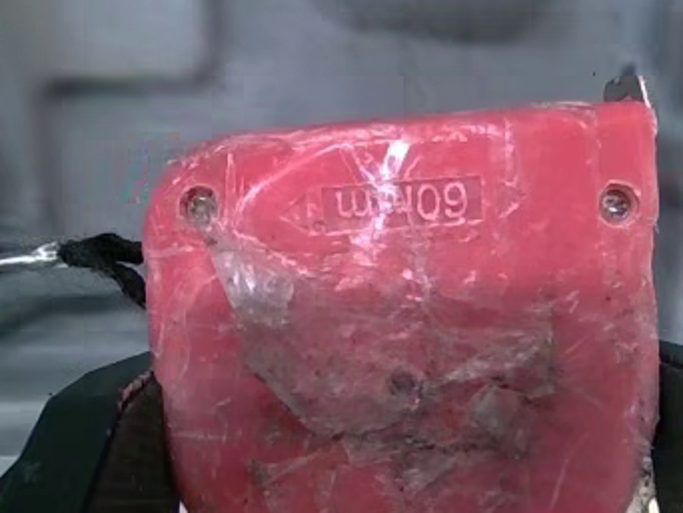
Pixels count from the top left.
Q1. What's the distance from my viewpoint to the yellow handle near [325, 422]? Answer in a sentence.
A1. I don't see any yellow handle in this image.

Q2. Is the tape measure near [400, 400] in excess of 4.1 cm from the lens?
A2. yes

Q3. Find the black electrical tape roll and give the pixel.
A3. I can't spot any black electrical tape roll.

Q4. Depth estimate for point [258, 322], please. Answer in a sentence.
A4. The image puts point [258, 322] at a depth of 8.3 cm.

